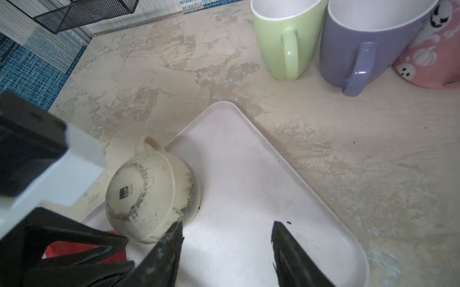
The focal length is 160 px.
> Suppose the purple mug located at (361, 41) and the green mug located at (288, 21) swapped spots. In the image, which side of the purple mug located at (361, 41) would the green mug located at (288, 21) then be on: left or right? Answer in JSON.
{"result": "right"}
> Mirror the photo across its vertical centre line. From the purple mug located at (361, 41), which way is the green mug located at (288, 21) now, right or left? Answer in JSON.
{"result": "right"}
